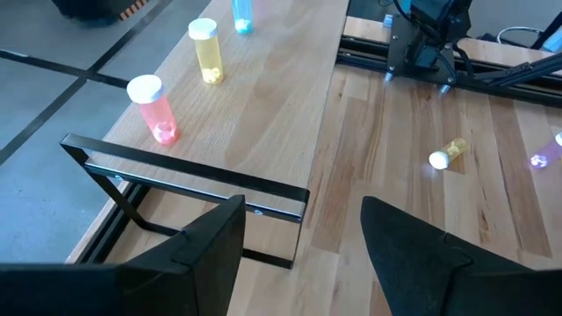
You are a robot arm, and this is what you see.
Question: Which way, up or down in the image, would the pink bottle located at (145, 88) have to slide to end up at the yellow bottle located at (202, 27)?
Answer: up

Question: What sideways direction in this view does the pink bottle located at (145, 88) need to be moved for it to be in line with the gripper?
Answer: right

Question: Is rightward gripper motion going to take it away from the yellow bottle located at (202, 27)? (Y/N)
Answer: Y

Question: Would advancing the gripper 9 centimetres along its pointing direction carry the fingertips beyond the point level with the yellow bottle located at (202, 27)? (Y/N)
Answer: N

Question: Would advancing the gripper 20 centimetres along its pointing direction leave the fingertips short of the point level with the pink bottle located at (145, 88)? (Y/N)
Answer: N

